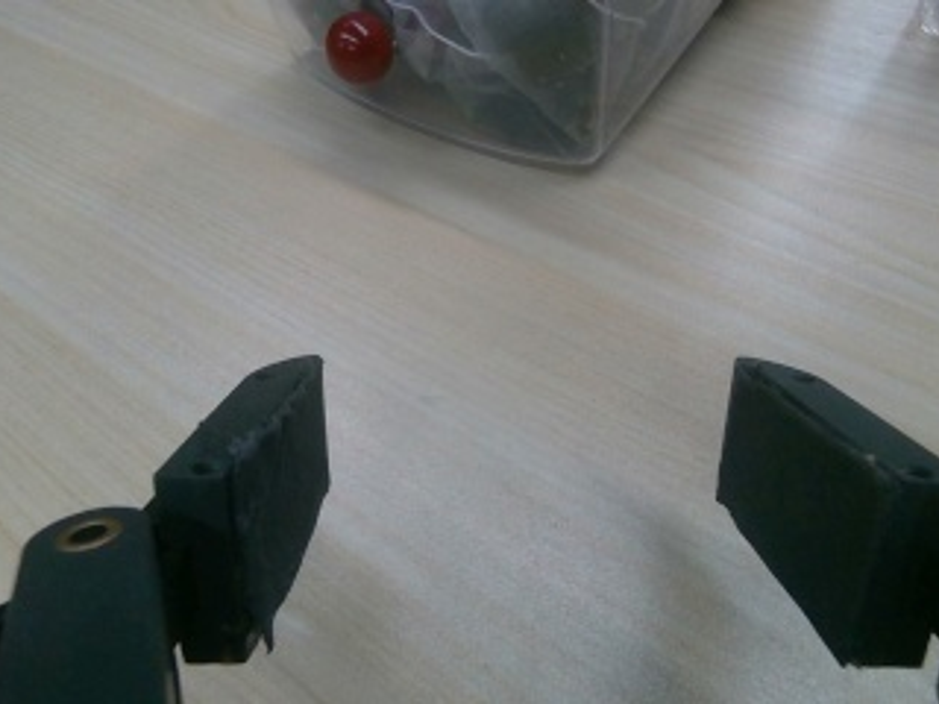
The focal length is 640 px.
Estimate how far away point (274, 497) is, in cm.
7.6
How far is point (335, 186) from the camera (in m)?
0.18
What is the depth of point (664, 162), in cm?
18.1
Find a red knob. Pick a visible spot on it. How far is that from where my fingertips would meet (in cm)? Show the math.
Where the fingertips would meet: at (515, 400), depth ≈ 11.2 cm
Red knob: at (359, 36), depth ≈ 15.8 cm
Ahead = object depth − fingertip depth = 15.8 − 11.2 = 4.6 cm
Right of the fingertips ≈ -3.5 cm
Down from the fingertips ≈ -8.8 cm
Distance = √(ahead² + right² + down²) = √(4.6² + (-3.5)² + (-8.8)²) = 10.5 cm
